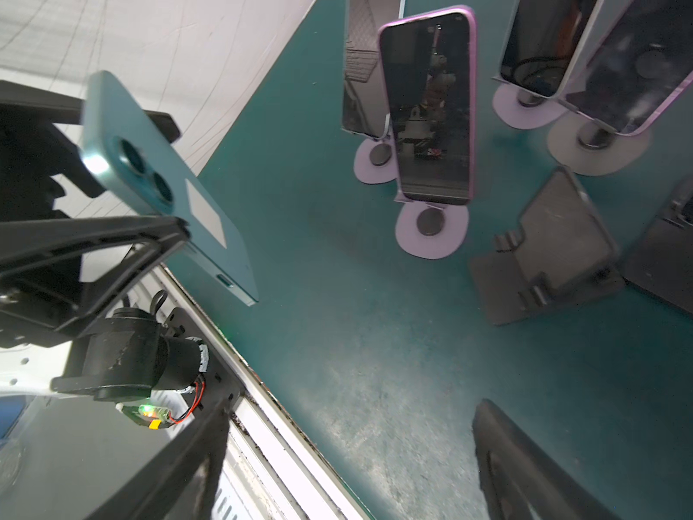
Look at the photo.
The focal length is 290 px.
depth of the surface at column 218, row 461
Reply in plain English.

The range from the camera to the surface at column 218, row 461 is 9.3cm.

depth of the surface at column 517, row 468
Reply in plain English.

The range from the camera to the surface at column 517, row 468 is 6.7cm.

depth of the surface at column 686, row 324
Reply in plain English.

The range from the camera to the surface at column 686, row 324 is 23.0cm.

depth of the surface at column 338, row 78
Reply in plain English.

The range from the camera to the surface at column 338, row 78 is 51.1cm.

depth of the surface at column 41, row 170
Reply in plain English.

The range from the camera to the surface at column 41, row 170 is 16.8cm.

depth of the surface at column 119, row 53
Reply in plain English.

The range from the camera to the surface at column 119, row 53 is 46.6cm.

